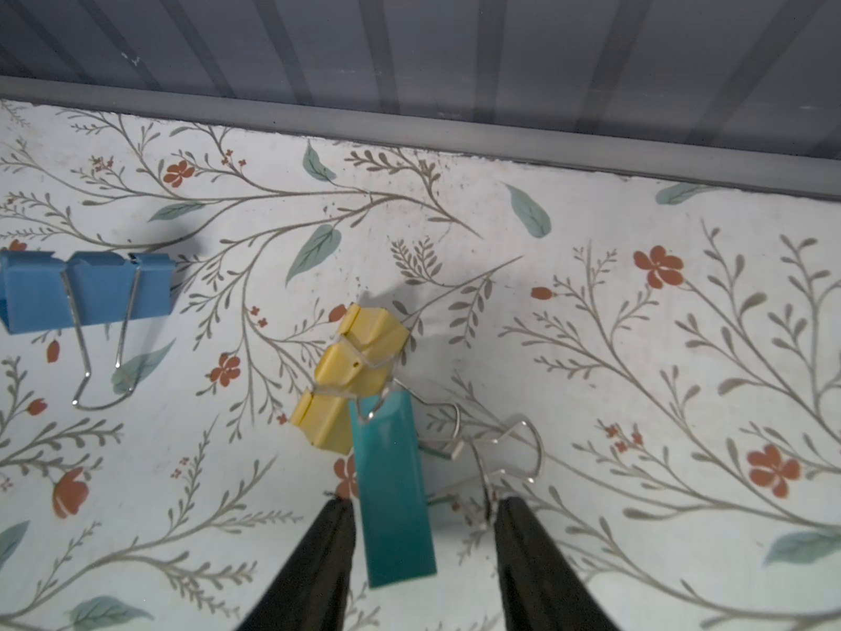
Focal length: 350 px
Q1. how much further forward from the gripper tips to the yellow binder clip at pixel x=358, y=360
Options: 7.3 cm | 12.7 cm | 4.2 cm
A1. 4.2 cm

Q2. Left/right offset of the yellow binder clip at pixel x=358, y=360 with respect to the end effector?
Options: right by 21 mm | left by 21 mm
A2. left by 21 mm

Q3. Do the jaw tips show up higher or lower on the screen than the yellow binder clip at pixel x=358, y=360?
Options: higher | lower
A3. lower

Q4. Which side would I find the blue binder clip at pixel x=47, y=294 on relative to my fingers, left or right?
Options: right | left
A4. left

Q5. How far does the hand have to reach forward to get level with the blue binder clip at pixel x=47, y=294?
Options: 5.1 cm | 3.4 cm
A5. 5.1 cm

